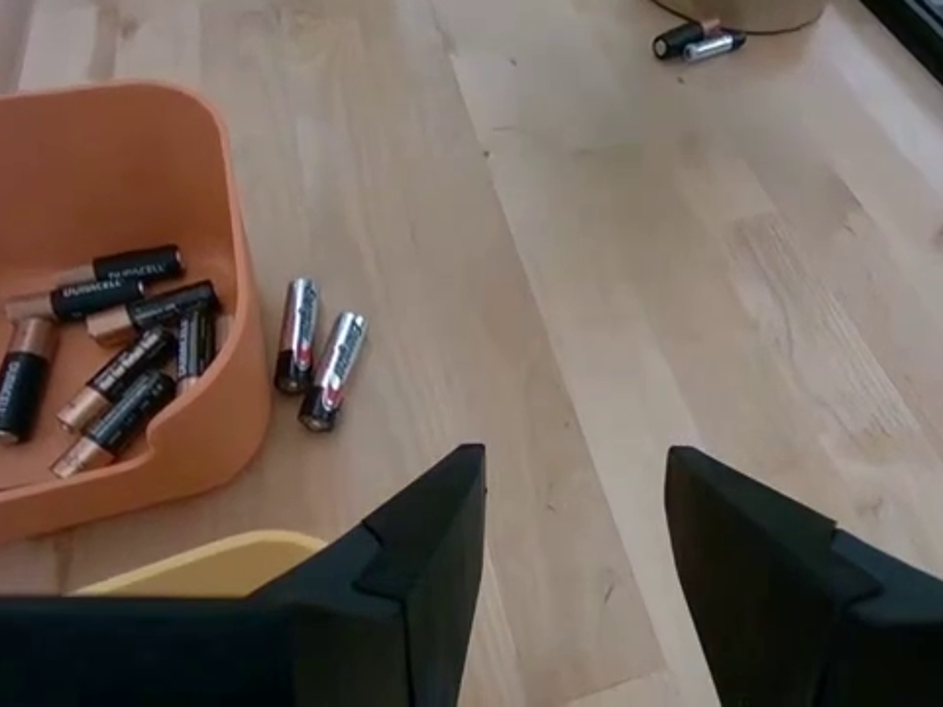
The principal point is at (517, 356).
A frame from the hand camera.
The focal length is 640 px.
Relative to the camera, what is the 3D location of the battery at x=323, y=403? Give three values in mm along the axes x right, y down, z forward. (-76, 18, 242)
